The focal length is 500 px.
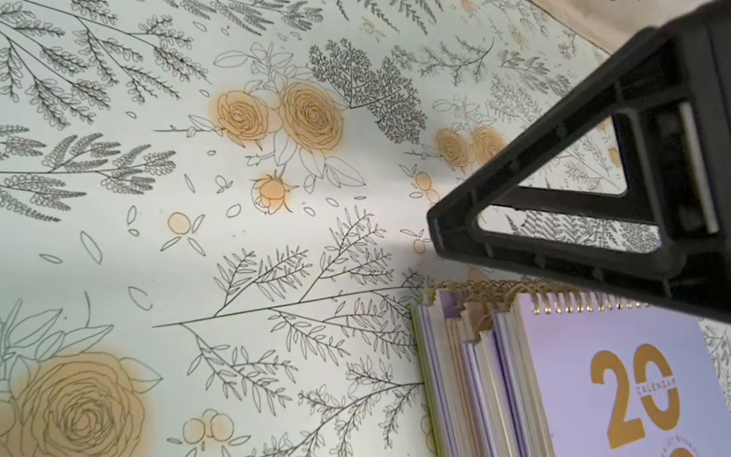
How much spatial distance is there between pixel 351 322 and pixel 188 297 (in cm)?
7.8

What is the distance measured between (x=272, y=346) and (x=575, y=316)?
13.1 centimetres

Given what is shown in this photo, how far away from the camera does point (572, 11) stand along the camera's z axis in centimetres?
51.6

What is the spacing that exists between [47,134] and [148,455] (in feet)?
0.388

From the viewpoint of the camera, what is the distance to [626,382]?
0.233m

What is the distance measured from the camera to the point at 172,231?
0.202 metres

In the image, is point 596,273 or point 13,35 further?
point 13,35

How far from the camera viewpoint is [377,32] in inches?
13.11

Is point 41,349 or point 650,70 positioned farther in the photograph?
point 41,349

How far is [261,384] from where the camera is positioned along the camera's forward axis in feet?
0.662

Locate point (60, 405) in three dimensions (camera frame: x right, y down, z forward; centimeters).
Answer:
(-10.0, 5.4, 15.8)

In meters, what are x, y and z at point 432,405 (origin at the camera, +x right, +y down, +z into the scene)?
(0.031, 0.079, 0.244)

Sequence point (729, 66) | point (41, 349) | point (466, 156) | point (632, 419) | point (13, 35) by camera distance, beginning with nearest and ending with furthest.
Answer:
1. point (729, 66)
2. point (41, 349)
3. point (13, 35)
4. point (632, 419)
5. point (466, 156)

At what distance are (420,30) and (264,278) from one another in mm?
224

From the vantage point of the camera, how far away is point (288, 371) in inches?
8.32

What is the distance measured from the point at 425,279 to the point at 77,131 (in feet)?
0.593

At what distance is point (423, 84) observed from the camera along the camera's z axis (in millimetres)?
343

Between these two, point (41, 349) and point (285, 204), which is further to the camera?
point (285, 204)

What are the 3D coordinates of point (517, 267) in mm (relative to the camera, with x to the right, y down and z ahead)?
(41, 10, 144)

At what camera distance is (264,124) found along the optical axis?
25.1 cm

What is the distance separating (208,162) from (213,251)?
0.132 ft

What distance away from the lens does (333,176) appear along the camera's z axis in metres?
0.266

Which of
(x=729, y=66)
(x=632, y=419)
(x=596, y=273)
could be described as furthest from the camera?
(x=632, y=419)
